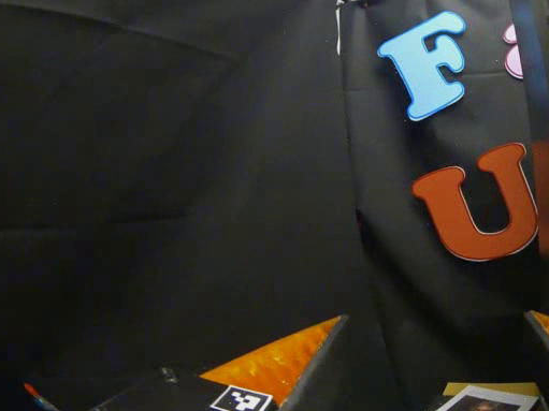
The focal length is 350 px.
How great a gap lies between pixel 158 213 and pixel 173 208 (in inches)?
1.25

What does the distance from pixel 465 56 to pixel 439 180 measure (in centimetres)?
39.5

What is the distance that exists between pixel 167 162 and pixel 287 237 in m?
0.32

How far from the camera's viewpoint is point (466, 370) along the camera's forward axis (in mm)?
869

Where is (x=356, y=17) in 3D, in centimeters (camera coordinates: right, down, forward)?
(19.1, -64.1, 90.1)

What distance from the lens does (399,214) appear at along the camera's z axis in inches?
35.17

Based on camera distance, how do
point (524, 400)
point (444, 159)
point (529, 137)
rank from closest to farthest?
point (524, 400) < point (529, 137) < point (444, 159)

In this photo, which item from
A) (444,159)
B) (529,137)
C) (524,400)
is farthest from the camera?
(444,159)

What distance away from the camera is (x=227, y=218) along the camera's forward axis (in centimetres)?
67.0

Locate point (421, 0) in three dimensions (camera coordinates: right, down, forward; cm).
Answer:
(36.2, -68.5, 78.9)

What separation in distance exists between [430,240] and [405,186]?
0.18 metres

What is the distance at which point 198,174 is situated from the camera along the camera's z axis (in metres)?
0.63

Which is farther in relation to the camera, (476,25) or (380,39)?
(380,39)

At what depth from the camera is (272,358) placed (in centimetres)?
12.4

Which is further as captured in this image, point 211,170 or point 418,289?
point 418,289

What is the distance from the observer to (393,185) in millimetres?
889

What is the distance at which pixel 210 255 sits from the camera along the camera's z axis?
64.3 centimetres

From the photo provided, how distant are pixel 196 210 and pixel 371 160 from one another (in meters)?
0.51

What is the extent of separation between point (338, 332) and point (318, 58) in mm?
847

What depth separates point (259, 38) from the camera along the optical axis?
2.312ft

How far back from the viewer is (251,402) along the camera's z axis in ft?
0.28

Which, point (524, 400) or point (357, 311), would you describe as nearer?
point (524, 400)

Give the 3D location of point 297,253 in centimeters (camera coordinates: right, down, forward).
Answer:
(4.6, 11.9, 77.2)
